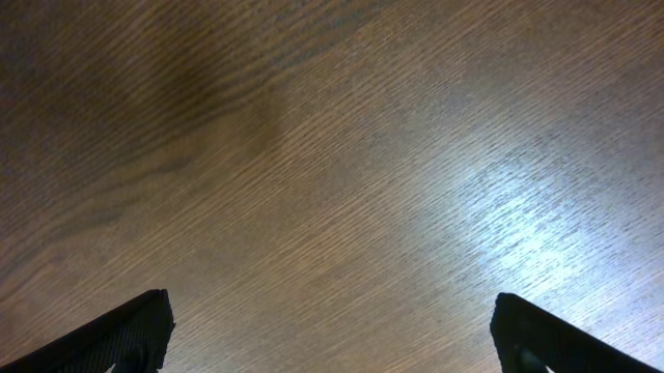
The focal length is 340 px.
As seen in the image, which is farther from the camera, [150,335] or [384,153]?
[384,153]

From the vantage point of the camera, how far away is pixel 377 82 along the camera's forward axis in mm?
174

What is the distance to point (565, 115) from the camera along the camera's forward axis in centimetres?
18.1

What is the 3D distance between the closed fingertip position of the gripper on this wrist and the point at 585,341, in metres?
0.059

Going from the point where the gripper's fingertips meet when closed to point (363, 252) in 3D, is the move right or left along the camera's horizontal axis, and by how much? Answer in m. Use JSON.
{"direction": "right", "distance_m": 0.021}

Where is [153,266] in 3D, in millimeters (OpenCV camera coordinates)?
(-104, 48, 198)

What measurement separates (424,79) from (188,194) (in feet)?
0.465

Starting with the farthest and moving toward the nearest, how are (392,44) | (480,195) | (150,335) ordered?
(480,195) > (392,44) > (150,335)

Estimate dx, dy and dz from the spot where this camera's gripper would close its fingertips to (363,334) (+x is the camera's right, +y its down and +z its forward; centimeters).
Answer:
(2.2, 6.0, 12.0)

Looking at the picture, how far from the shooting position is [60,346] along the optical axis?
62mm

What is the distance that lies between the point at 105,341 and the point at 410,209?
6.14 inches

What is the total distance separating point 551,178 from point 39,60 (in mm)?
278

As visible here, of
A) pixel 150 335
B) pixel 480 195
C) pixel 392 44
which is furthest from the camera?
pixel 480 195

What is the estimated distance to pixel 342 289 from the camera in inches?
8.08

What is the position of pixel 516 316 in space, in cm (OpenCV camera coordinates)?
(4.7, 3.3, 8.3)

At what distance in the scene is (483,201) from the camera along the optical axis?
7.58 inches

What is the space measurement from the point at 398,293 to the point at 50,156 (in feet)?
0.694

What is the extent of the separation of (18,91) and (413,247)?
0.743 ft

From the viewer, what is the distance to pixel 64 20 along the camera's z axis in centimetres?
16.2

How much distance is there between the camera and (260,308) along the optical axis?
0.680 ft

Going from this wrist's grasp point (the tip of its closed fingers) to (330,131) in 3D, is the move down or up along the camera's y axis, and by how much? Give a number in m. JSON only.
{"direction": "up", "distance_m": 0.064}

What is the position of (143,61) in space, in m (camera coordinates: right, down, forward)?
(-0.093, -0.062, 0.168)

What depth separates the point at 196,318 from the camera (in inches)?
8.19

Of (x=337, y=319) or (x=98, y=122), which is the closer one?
(x=98, y=122)

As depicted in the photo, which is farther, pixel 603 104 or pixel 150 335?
pixel 603 104

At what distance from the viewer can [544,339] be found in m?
0.072

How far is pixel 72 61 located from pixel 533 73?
0.773 feet
